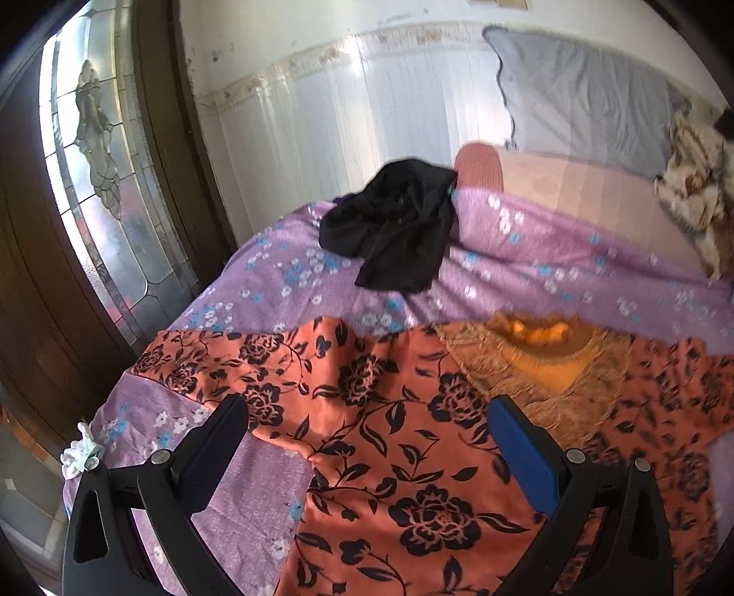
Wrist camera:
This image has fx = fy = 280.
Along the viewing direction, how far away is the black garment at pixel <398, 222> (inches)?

~19.8 in.

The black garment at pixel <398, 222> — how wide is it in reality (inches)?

~8.7 in.

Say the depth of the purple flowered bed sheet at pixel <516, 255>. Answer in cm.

~49.3 cm.

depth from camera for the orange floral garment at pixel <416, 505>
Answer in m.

~0.196 m.

